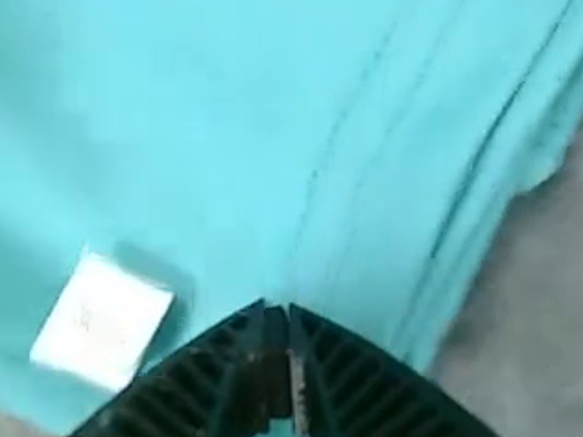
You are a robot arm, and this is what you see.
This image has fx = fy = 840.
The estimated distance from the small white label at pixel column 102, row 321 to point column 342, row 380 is 55 mm.
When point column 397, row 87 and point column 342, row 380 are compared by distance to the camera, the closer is point column 342, row 380.
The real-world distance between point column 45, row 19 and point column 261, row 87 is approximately 36 mm.
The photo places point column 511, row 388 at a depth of 158 mm.
